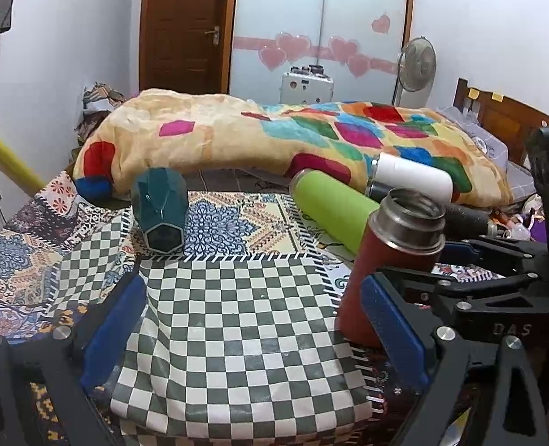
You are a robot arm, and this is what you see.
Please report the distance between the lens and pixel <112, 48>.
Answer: 170.2 centimeters
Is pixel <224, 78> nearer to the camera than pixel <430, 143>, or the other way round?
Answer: Pixel <430, 143>
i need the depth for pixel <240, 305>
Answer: 24.6 centimeters
